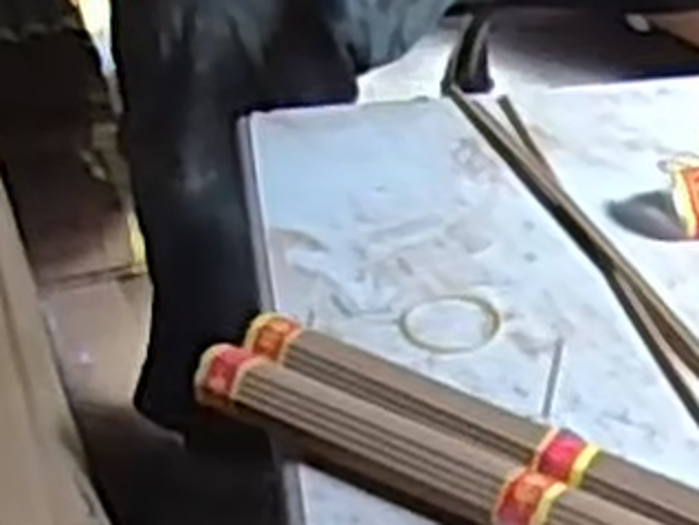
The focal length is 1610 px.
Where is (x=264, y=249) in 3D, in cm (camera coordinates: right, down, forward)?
(-4.1, -0.7, 79.4)

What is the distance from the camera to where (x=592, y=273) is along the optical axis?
0.752 meters

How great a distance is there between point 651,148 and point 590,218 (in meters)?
0.086

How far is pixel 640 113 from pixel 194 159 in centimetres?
28.5

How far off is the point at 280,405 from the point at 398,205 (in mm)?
177

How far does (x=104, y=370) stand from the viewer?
1.308 metres

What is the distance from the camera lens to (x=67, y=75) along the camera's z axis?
4.502 ft

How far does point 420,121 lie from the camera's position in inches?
34.37

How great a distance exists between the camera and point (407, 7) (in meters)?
1.137

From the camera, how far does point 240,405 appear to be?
0.666 m

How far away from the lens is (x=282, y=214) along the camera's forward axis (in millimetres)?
809

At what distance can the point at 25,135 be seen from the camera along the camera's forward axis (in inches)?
54.00

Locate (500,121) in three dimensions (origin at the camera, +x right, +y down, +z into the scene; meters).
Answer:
(0.081, -0.076, 0.866)

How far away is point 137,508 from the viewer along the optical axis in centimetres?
106.8

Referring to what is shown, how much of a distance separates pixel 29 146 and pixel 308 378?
0.770 m

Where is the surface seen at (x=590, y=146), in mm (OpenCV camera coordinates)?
(129, -62, 853)

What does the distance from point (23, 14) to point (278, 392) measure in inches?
30.12

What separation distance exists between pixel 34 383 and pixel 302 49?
0.307 meters
